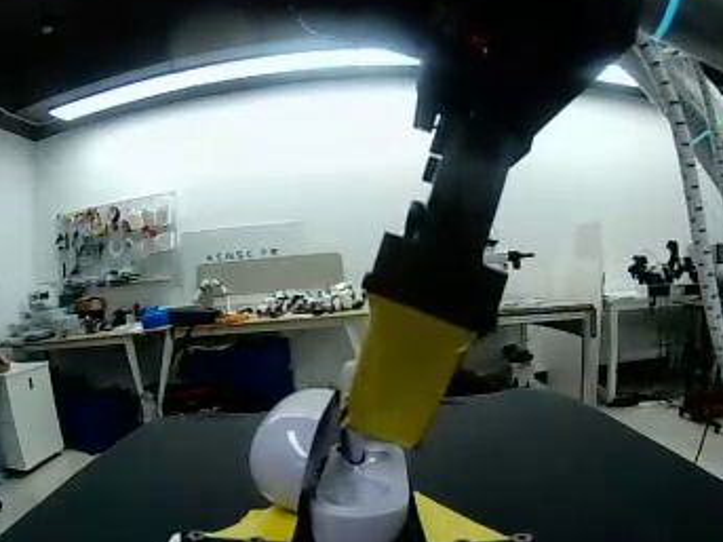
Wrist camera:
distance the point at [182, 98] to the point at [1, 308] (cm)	219
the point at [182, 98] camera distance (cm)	319
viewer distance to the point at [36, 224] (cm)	311
